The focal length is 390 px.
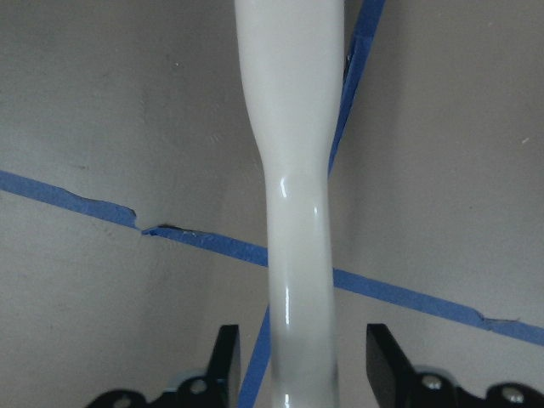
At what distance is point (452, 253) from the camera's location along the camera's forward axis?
20.5 cm

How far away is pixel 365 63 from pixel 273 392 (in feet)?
0.49

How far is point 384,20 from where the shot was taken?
0.18m

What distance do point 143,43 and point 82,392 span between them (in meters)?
0.19

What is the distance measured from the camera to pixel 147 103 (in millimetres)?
193

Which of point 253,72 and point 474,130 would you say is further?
point 474,130

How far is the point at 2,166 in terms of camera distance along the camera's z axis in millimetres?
199

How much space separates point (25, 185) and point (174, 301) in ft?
0.32

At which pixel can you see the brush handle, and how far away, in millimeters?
(297,127), 140 millimeters

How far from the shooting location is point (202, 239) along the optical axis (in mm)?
206

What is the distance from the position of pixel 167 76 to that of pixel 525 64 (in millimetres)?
172

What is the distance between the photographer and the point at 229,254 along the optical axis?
0.679ft

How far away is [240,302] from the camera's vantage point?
21.2 cm

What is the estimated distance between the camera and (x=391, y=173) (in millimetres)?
198

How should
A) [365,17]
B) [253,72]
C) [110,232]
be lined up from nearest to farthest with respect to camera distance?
[253,72], [365,17], [110,232]

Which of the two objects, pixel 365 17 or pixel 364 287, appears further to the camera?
pixel 364 287

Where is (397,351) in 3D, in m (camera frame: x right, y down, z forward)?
(0.040, 0.050, 0.131)

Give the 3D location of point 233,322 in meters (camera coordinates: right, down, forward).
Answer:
(-0.024, 0.066, 0.214)
